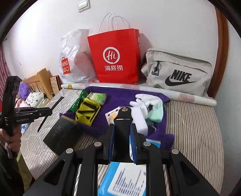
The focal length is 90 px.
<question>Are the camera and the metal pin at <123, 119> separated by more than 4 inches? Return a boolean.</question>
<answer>True</answer>
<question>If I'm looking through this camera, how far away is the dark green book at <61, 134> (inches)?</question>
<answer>8.3 inches</answer>
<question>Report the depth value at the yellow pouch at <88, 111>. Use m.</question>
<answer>0.314 meters</answer>
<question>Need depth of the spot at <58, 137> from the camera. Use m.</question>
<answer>0.201 meters</answer>
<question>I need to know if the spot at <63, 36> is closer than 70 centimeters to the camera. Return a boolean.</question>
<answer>True</answer>
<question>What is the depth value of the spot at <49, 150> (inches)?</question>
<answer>8.9 inches</answer>
